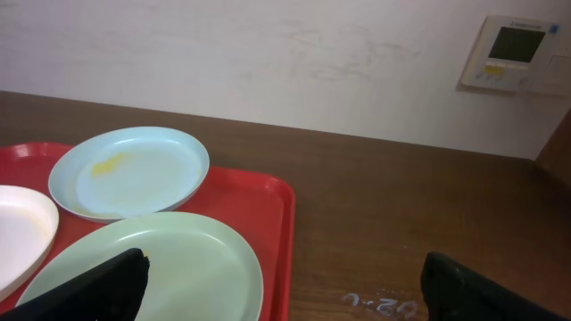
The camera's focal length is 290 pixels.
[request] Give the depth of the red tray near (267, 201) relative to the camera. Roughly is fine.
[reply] 394mm
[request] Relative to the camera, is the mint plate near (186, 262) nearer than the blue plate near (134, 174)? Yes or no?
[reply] Yes
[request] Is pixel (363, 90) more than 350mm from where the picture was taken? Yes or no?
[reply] Yes
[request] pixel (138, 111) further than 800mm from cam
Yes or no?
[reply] No
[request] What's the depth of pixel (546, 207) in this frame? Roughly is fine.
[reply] 475mm
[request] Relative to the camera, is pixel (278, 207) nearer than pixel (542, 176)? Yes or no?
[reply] Yes
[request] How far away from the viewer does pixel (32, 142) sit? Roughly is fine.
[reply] 419mm
